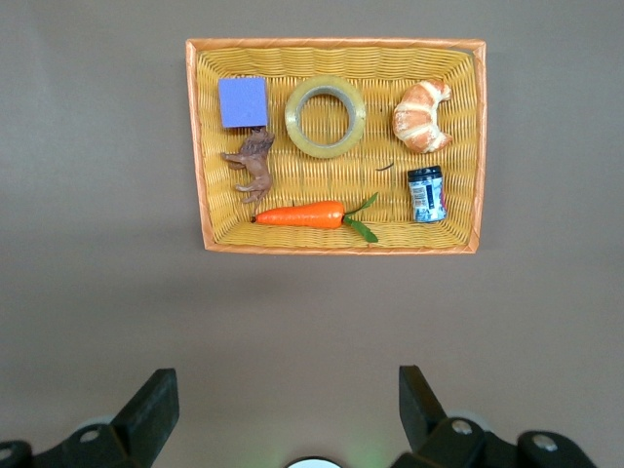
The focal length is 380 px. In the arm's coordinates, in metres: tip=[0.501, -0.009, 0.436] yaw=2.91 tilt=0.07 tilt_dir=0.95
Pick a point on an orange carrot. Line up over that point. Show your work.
Orange carrot: pixel (302, 214)
Where the gripper would land: (311, 225)
Gap right in the image ≈ -0.013 m
Gap up in the image ≈ 0.016 m
Image right, in the arm's axes = (cos(yaw), sin(yaw)) = (cos(2.91), sin(2.91)) = (-0.973, 0.230)
Image up, in the arm's axes = (-sin(yaw), cos(yaw)) = (-0.230, -0.973)
Move = gap right * image right + gap up * image up = -0.013 * (-0.973, 0.230) + 0.016 * (-0.230, -0.973) = (0.009, -0.019) m
Goal = tip + move = (0.501, -0.009) + (0.009, -0.019) = (0.510, -0.028) m
Distance to move = sqrt(0.009^2 + (-0.019)^2) = 0.021 m
Lined up before the move (within 0.02 m)? 0.021 >= 0.02, so no
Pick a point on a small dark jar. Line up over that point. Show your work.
Small dark jar: pixel (426, 193)
Where the gripper would land: (311, 225)
Gap right in the image ≈ 0.163 m
Gap up in the image ≈ 0.047 m
Image right, in the arm's axes = (cos(yaw), sin(yaw)) = (cos(2.91), sin(2.91)) = (-0.973, 0.230)
Image up, in the arm's axes = (-sin(yaw), cos(yaw)) = (-0.230, -0.973)
Move = gap right * image right + gap up * image up = 0.163 * (-0.973, 0.230) + 0.047 * (-0.230, -0.973) = (-0.169, -0.008) m
Goal = tip + move = (0.501, -0.009) + (-0.169, -0.008) = (0.332, -0.017) m
Distance to move = sqrt((-0.169)^2 + (-0.008)^2) = 0.169 m
Lined up before the move (within 0.02 m)? 0.169 >= 0.02, so no
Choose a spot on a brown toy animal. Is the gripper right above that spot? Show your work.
Brown toy animal: pixel (253, 163)
Where the gripper would land: (311, 225)
Gap right in the image ≈ -0.080 m
Gap up in the image ≈ 0.093 m
Image right, in the arm's axes = (cos(yaw), sin(yaw)) = (cos(2.91), sin(2.91)) = (-0.973, 0.230)
Image up, in the arm's axes = (-sin(yaw), cos(yaw)) = (-0.230, -0.973)
Move = gap right * image right + gap up * image up = -0.080 * (-0.973, 0.230) + 0.093 * (-0.230, -0.973) = (0.056, -0.109) m
Goal = tip + move = (0.501, -0.009) + (0.056, -0.109) = (0.557, -0.118) m
Distance to move = sqrt(0.056^2 + (-0.109)^2) = 0.123 m
Lined up (within 0.02 m)? 0.123 >= 0.02, so no
